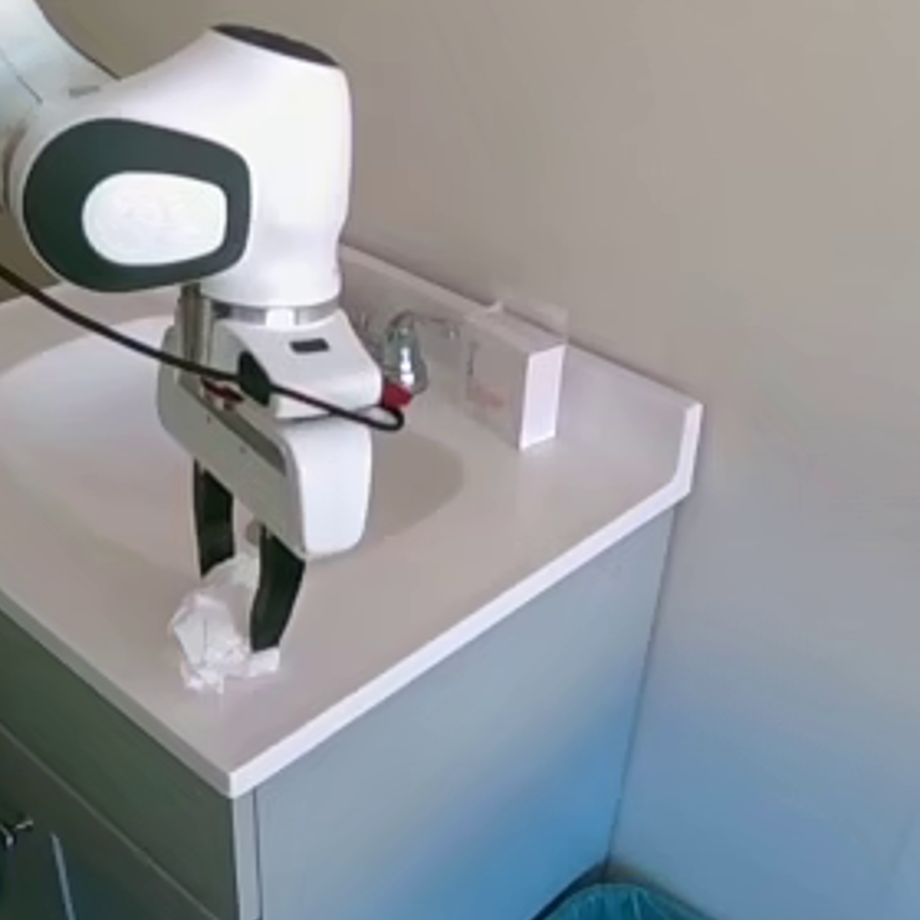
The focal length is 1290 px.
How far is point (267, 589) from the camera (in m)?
0.756
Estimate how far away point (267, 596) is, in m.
0.760
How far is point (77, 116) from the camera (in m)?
0.606
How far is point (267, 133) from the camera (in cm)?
64.0
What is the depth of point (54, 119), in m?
0.612
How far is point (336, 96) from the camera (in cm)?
65.4
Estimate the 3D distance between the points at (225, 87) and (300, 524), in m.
0.223
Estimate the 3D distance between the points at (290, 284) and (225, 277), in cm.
3.4
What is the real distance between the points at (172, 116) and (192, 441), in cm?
22.5
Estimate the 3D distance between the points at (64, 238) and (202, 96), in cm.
9.6
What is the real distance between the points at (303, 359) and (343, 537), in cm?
9.8
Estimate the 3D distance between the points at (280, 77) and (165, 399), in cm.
24.7
